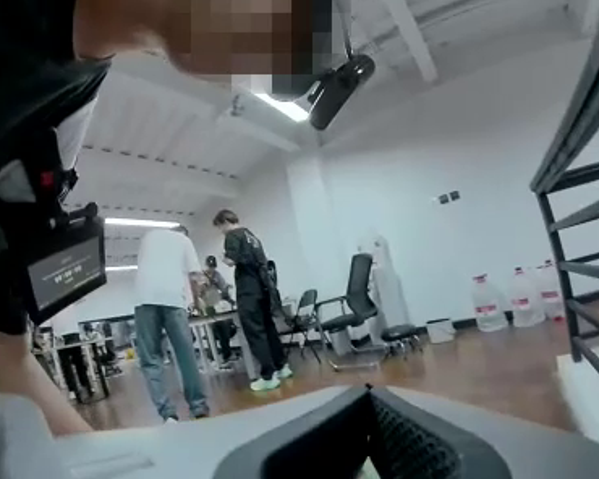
Q1. Does the point at <195, 107> sit beyond the 100 cm mark from the camera?
A1. yep

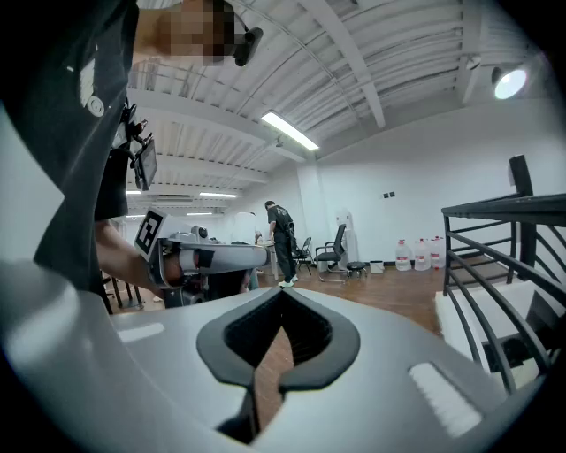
Q2. Does the point at <317, 234> sit beyond the 130 cm mark from the camera?
A2. yep

